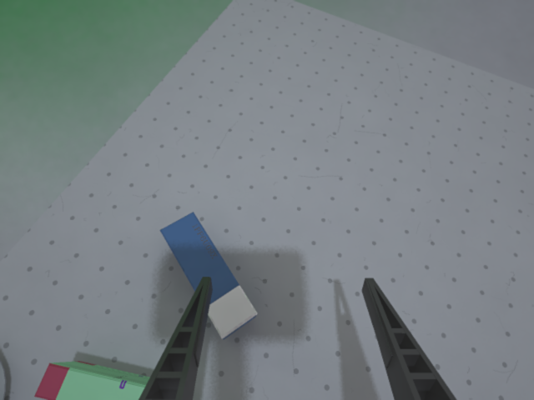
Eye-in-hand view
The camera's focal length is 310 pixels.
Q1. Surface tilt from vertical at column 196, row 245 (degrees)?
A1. 90 deg

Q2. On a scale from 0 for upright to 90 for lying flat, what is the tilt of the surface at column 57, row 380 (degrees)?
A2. 90 deg

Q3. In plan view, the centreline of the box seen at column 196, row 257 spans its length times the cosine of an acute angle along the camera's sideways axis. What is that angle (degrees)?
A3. 56 deg

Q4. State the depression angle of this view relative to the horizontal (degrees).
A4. 64 deg

